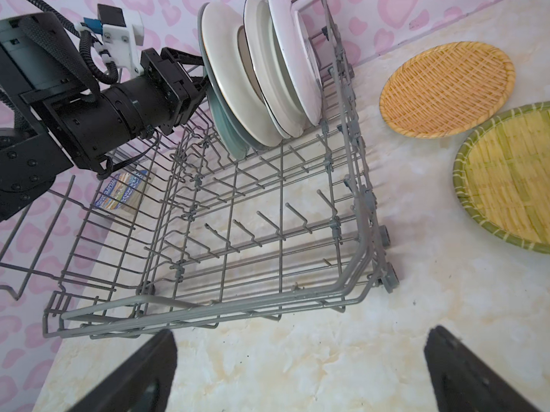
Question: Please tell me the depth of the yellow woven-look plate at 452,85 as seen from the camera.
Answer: ~15.6 inches.

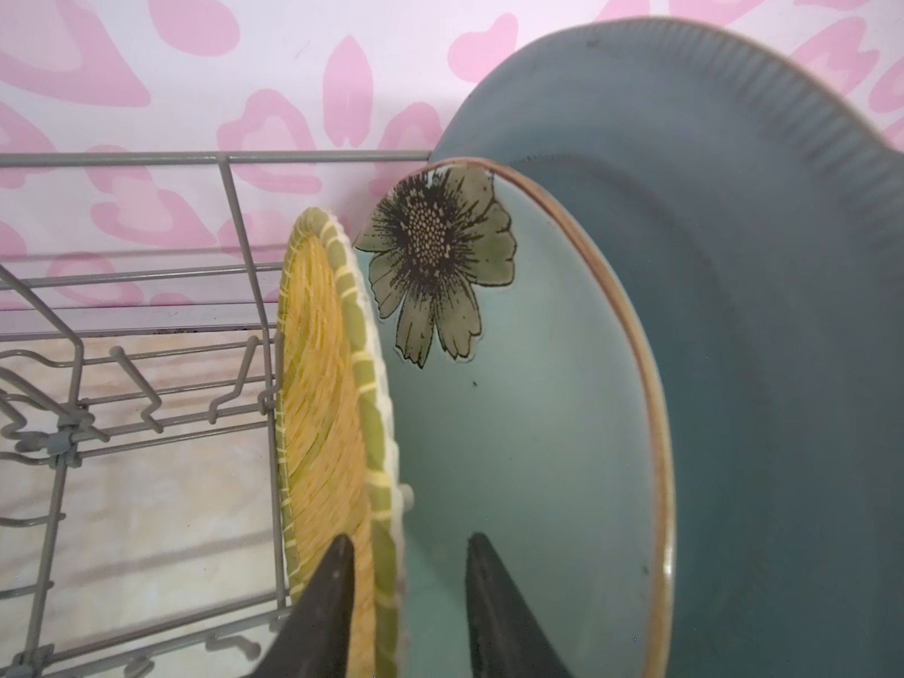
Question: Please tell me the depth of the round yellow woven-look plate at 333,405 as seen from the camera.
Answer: ~6.4 inches.

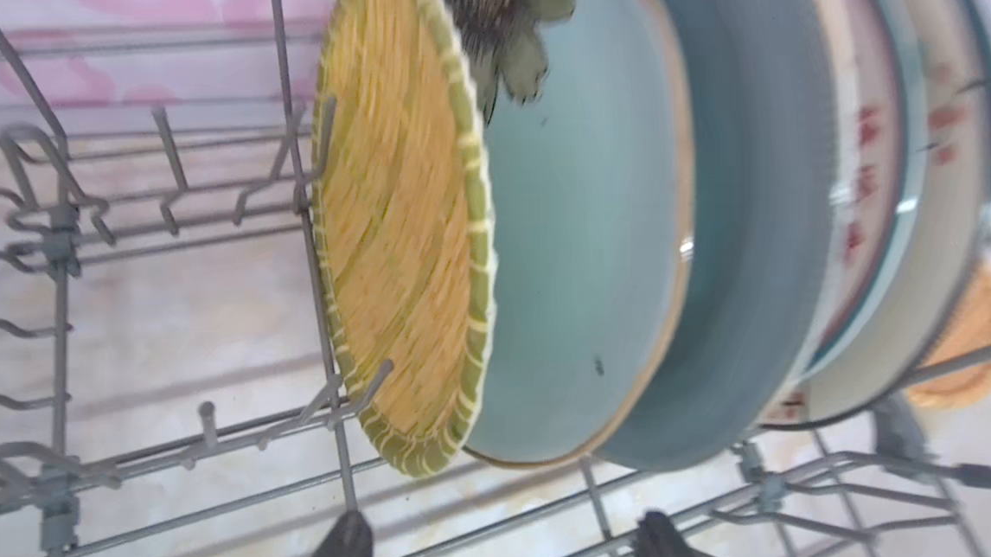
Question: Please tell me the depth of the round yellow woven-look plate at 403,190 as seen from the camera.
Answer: ~8.4 inches.

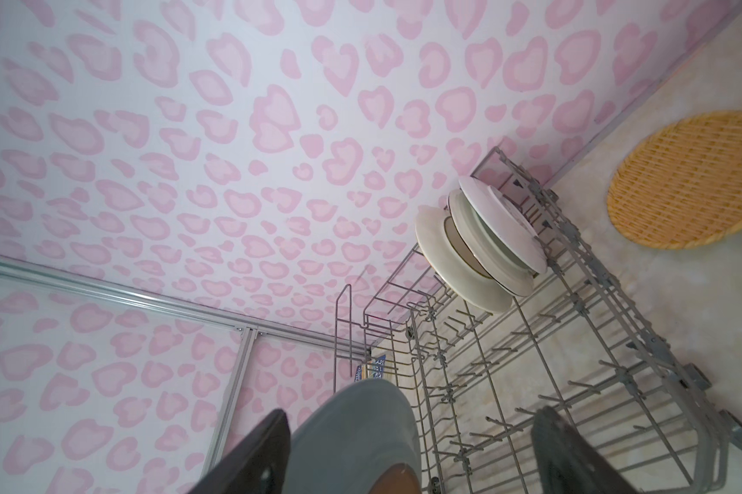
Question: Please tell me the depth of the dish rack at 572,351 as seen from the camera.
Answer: ~17.7 inches.

